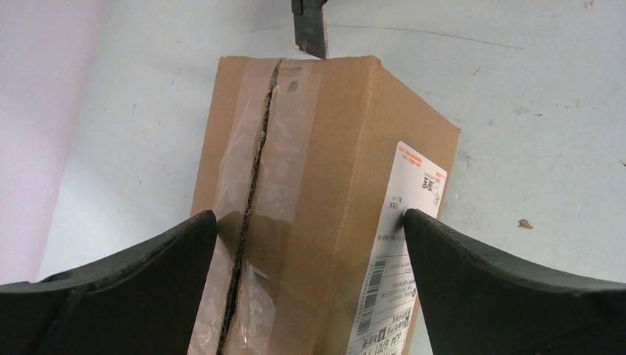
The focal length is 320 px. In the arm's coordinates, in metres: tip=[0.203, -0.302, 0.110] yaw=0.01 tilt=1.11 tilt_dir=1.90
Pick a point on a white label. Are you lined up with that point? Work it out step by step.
White label: at (387, 297)
Where the gripper would land if lowered straight down: (310, 215)
Gap right in the picture ≈ 0.028 m
Gap up in the picture ≈ -0.038 m
Picture right, in the arm's axes = (cos(yaw), sin(yaw)) = (cos(0.01), sin(0.01)) = (1.000, 0.010)
Picture up, in the arm's axes = (-sin(yaw), cos(yaw)) = (-0.010, 1.000)
Move = gap right * picture right + gap up * picture up = 0.028 * (1.000, 0.010) + (-0.038) * (-0.010, 1.000) = (0.028, -0.038) m
Target = tip + move = (0.203, -0.302) + (0.028, -0.038) = (0.231, -0.340) m
Distance to move = sqrt(0.028^2 + (-0.038)^2) = 0.047 m
Lined up (within 0.02 m)? 0.047 >= 0.02, so no
